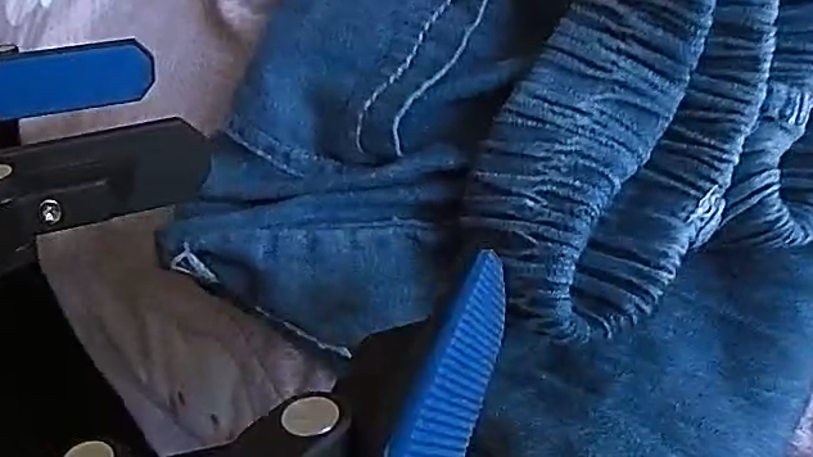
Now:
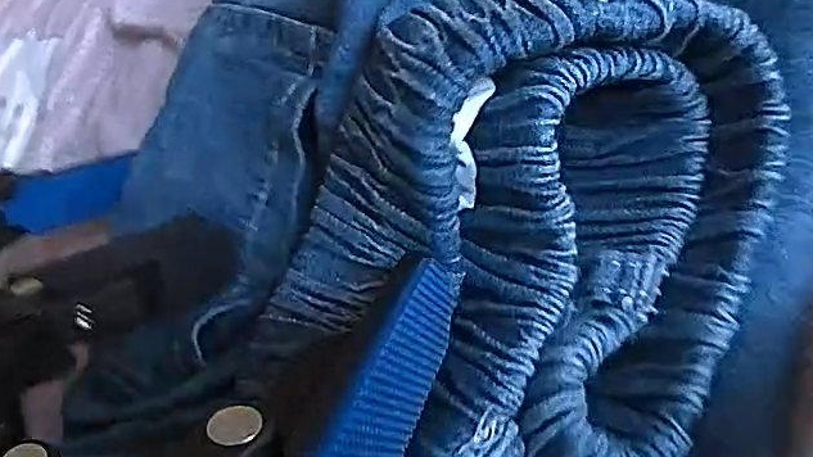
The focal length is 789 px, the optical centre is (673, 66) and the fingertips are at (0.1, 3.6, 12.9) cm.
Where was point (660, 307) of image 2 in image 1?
[808, 128]
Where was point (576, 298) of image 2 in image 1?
[761, 112]
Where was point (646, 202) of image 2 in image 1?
[794, 59]
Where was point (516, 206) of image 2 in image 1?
[738, 37]
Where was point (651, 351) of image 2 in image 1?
[795, 159]
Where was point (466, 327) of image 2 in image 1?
[681, 132]
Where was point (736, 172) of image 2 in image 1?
out of view
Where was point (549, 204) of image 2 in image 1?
[763, 38]
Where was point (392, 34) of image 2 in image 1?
out of view
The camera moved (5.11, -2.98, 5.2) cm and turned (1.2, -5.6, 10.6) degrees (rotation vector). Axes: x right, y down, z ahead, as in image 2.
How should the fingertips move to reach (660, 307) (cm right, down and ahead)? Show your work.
Match in image 1: (808, 128)
Lens distortion: small
Without the rotation = (808, 128) rotated by (-1.2, 5.6, -10.6) degrees = (900, 112)
Parallax in x = 900 - 660 = 240 px
Pixels from centre = 900 - 673 = 227 px
Depth = (focal length * move right - pixels from centre * move ahead) / parallax = (789 * 5.11 - 227 * 5.2) / 240 = (4031.79 - 1180.4) / 240 = 2851.39 / 240 = 11.9 cm
Right of the camera ≈ -0.2 cm
Down from the camera ≈ 3.8 cm
Offset = (right, down, depth) - fingertips = (-0.2, 3.8, 11.9) - (0.1, 3.6, 12.9) = (-0.3, 0.2, -1.0) cm
Is that point where the fingertips would close? yes
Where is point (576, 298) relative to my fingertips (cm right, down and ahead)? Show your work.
Match in image 1: (761, 112)
Lens distortion: small
Without the rotation = (761, 112) rotated by (-1.2, 5.6, -10.6) degrees = (849, 105)
Parallax in x = 849 - 576 = 273 px
Pixels from centre = 849 - 673 = 176 px
Depth = (focal length * move right - pixels from centre * move ahead) / parallax = (789 * 5.11 - 176 * 5.2) / 273 = (4031.79 - 915.2) / 273 = 3116.59 / 273 = 11.4 cm
Right of the camera ≈ -1.5 cm
Down from the camera ≈ 3.5 cm
Offset = (right, down, depth) - fingertips = (-1.5, 3.5, 11.4) - (0.1, 3.6, 12.9) = (-1.6, -0.1, -1.5) cm
Is that point where the fingertips would close? yes
